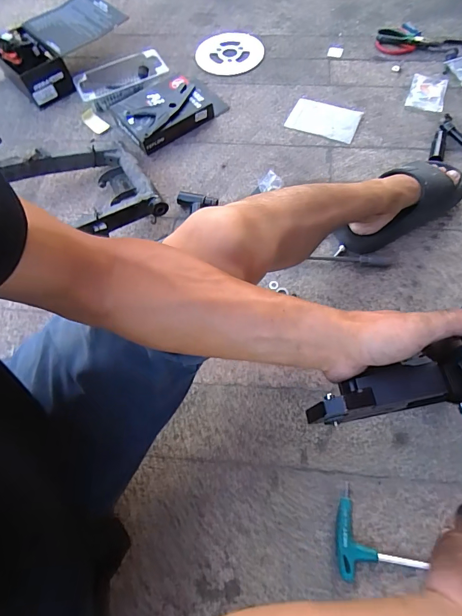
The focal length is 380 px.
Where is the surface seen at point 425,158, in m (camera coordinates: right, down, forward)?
(0.386, -0.299, 0.691)

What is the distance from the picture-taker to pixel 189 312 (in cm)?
31.0

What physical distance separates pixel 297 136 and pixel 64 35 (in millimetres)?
589

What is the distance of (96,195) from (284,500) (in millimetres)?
618

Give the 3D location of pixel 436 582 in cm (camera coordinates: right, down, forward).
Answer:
(15.3, 19.7, 30.7)

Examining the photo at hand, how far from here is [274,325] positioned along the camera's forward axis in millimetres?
311

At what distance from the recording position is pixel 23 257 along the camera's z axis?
256mm

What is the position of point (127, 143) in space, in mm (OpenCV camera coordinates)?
(-216, -351, 777)

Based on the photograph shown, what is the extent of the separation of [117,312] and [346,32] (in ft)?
3.206

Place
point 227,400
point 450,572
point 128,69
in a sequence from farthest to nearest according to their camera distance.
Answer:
point 128,69, point 227,400, point 450,572

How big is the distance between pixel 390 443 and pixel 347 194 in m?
0.351

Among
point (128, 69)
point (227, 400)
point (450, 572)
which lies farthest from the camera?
point (128, 69)

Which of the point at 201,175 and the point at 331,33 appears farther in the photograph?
the point at 331,33

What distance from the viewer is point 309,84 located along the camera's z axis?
31.90 inches

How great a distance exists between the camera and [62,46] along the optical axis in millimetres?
835

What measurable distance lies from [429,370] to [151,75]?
817 millimetres

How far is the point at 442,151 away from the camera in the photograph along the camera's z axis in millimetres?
694

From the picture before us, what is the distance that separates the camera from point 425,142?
28.24 inches

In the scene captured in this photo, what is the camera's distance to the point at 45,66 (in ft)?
2.533

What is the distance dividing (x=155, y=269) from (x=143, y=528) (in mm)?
382

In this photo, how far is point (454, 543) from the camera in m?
0.333

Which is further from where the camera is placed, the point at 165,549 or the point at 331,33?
the point at 331,33

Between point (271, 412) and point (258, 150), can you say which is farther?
point (258, 150)
